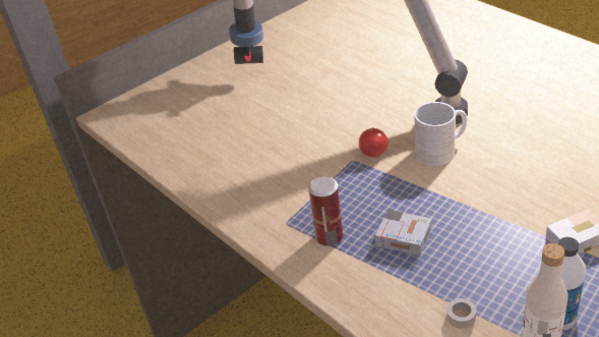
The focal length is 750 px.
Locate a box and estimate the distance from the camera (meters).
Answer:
(404, 232), 1.381 meters

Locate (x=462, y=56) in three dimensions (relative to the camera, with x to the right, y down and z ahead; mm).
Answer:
(410, -282, 1873)

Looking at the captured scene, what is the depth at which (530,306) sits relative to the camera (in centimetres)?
109.3

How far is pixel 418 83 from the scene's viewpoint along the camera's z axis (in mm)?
1800

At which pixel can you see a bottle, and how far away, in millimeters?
(545, 310), 1073 millimeters

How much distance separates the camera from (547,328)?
3.601 ft

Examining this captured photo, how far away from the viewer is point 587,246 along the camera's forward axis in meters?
1.320

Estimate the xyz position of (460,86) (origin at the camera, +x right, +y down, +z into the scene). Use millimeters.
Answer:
(343, -176, 1589)

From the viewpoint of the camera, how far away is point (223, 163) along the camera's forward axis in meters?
1.649

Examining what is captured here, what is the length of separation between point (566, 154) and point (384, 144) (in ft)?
1.253

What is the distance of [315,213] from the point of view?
4.489ft

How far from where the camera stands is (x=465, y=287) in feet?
4.265

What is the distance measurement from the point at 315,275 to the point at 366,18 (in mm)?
944

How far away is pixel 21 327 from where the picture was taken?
8.464ft

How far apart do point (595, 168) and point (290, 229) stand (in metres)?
0.632

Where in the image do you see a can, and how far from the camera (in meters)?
(325, 211), 1.355 meters
